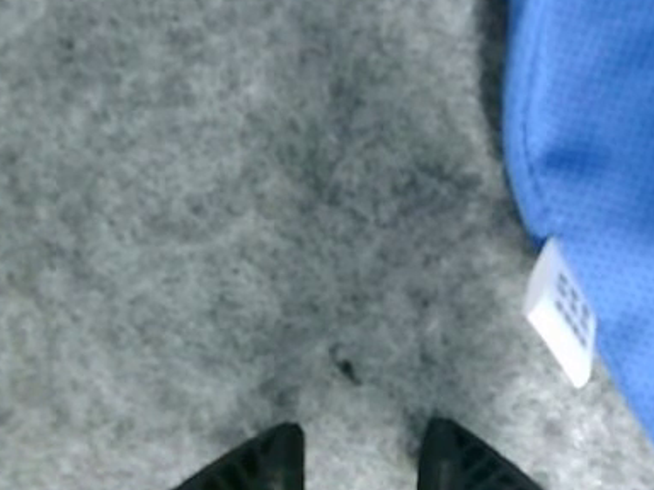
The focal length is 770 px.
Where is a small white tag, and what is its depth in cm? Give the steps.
Position in the image: (562, 310)
Edge pixels: (533, 265), (590, 374)
Apparent size = √((590 - 533)² + (374 - 265)²) = 123 px
Actual size ≈ 1.8 cm
Distance = focal length · actual size / apparent size = 770 · 1.8 / 123 = 11.3 cm
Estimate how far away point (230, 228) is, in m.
0.12
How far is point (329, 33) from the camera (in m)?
0.12
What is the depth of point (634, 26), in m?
0.12
